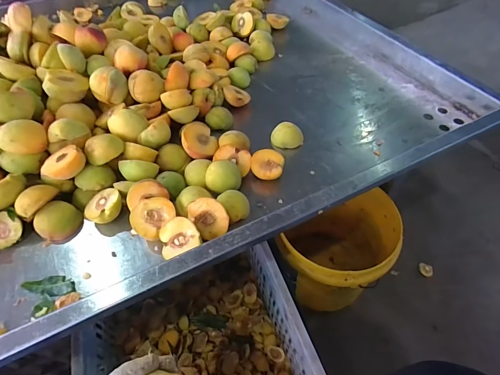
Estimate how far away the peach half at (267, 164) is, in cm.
55.2
